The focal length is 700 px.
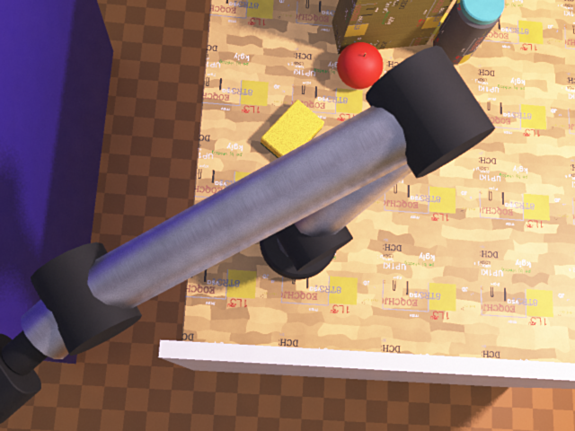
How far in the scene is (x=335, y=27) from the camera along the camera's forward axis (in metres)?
1.191

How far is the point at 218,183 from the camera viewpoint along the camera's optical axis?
3.704 ft

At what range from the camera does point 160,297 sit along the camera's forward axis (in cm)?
189.6

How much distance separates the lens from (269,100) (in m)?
1.170

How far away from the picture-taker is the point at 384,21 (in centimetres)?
110.9

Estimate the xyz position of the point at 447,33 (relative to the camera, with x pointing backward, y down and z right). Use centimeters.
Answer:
(-114.6, -29.8, 26.3)

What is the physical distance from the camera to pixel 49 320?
2.629 feet

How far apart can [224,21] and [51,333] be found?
0.631 meters

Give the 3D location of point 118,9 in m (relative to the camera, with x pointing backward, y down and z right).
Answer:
(-2.078, -0.613, -0.503)

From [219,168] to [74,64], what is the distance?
0.639 m

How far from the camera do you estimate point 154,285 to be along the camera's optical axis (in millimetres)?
785

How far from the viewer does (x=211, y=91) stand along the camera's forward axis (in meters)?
1.164

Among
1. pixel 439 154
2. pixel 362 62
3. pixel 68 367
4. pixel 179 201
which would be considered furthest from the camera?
pixel 179 201

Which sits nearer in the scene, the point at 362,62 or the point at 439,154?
the point at 439,154

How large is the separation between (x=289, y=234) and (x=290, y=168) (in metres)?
0.238

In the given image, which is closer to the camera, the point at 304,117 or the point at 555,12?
the point at 304,117

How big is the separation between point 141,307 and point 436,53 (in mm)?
1369
